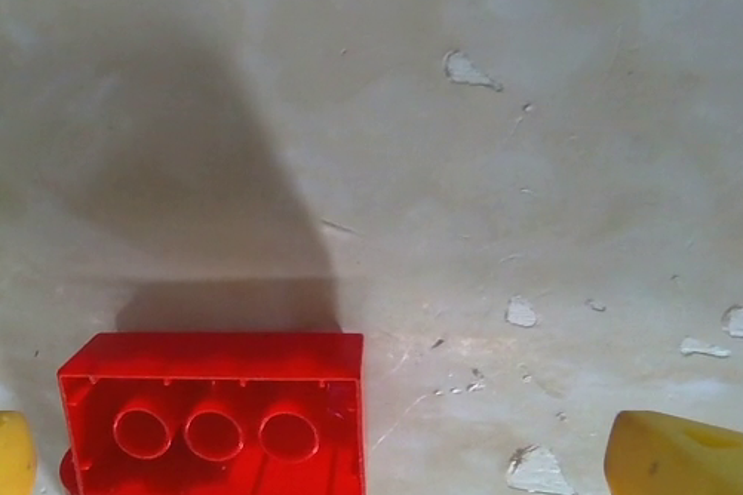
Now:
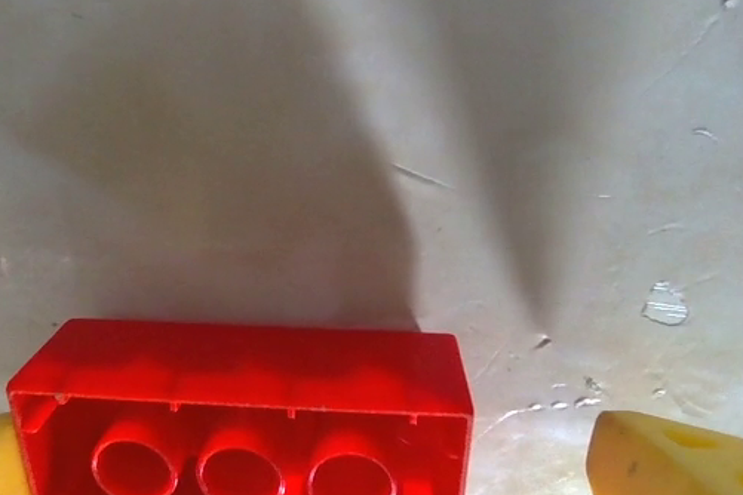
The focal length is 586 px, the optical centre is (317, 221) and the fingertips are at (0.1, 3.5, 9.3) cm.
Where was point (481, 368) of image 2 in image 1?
[397, 364]
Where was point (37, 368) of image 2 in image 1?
[78, 359]
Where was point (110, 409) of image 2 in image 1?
[126, 388]
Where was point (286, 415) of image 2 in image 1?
[240, 384]
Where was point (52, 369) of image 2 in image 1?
[88, 359]
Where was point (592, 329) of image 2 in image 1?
[471, 332]
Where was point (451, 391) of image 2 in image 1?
[348, 365]
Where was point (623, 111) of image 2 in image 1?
[471, 179]
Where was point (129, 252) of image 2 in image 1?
[144, 285]
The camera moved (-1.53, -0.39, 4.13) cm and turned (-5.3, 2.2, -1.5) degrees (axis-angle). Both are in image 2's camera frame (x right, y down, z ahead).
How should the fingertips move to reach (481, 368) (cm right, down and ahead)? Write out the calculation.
In image 1: (397, 364)
Lens distortion: small
With the camera's turn undone = (397, 364) rotated by (5.3, -2.2, 1.5) degrees = (370, 309)
Parallax in x = 370 - 481 = -111 px
Pixels from centre = 370 - 317 = 53 px
Depth = (focal length * move right - pixels from centre * move ahead) / parallax = (586 * (-1.53) - 53 * 4.13) / (-111) = (-896.58 - 218.89) / (-111) = -1115.47 / (-111) = 10.0 cm
Right of the camera = (x - centre x) * depth / focal length = (481 - 317) * 10.0 / 586 = 2.8 cm
Down from the camera = (y - centre y) * depth / focal length = (368 - 221) * 10.0 / 586 = 2.5 cm
Offset = (right, down, depth) - fingertips = (2.8, 2.5, 10.0) - (0.1, 3.5, 9.3) = (2.7, -1.0, 0.7) cm
Would closing now pinch that exact spot? maybe
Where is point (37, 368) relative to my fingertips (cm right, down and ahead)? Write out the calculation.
In image 1: (78, 359)
Lens distortion: small
With the camera's turn undone = (78, 359) rotated by (5.3, -2.2, 1.5) degrees = (53, 298)
Parallax in y = 298 - 368 = -70 px
Pixels from centre = 298 - 221 = 77 px
Depth = (focal length * move down - pixels from centre * move ahead) / parallax = (586 * (-0.39) - 77 * 4.13) / (-70) = (-228.54 - 318.01) / (-70) = -546.55 / (-70) = 7.8 cm
Right of the camera = (x - centre x) * depth / focal length = (37 - 317) * 7.8 / 586 = -3.7 cm
Down from the camera = (y - centre y) * depth / focal length = (368 - 221) * 7.8 / 586 = 2.0 cm
Offset = (right, down, depth) - fingertips = (-3.7, 2.0, 7.8) - (0.1, 3.5, 9.3) = (-3.8, -1.5, -1.5) cm
Would closing now pinch that exact spot? no
